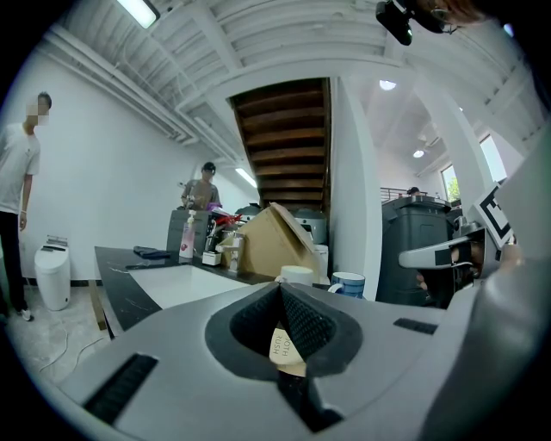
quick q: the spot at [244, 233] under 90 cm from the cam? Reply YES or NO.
YES
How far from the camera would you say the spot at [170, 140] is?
172.3 cm
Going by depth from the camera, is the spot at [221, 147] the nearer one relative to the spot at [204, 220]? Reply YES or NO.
NO
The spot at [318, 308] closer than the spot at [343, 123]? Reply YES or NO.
YES
